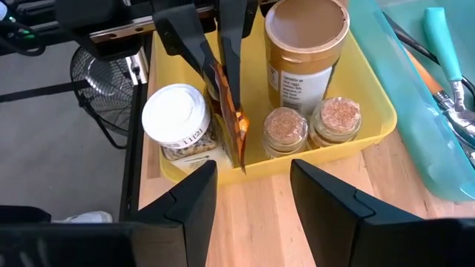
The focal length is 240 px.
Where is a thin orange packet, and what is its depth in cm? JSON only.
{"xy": [228, 111], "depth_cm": 17.4}
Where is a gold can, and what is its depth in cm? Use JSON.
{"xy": [306, 51], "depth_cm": 16.5}
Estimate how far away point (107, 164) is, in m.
1.228
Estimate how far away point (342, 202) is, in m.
0.067
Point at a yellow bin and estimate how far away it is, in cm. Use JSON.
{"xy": [375, 114], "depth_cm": 19.2}
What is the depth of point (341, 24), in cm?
16.7
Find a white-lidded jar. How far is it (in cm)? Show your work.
Location: (174, 118)
Endpoints: (161, 146), (212, 119)
Size in pixels = √((212 - 161)² + (146 - 119)²) = 58 px
True size ≈ 3.8 cm
Distance from the camera = focal length · true size / size in pixels = 240 · 3.8 / 58 = 15.7 cm
